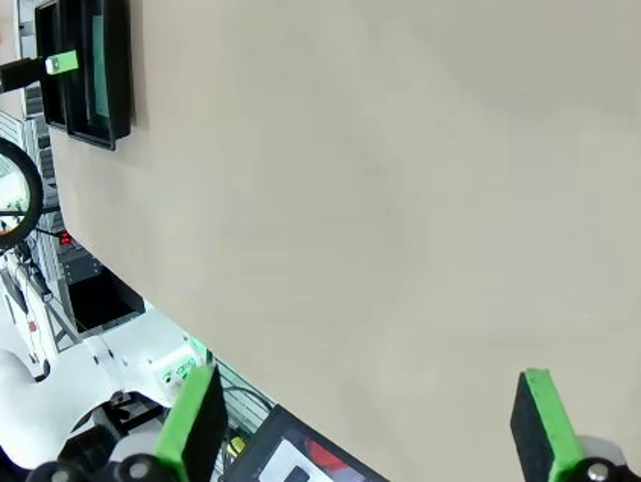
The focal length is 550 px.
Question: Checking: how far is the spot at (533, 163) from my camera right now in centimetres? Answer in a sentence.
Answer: The estimated depth of the spot at (533, 163) from the camera is 25.8 cm.

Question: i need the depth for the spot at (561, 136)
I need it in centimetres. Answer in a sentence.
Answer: The camera sees the spot at (561, 136) at a depth of 24.2 cm.

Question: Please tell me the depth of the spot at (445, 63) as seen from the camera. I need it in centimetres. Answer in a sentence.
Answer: The spot at (445, 63) has a depth from the camera of 27.8 cm.

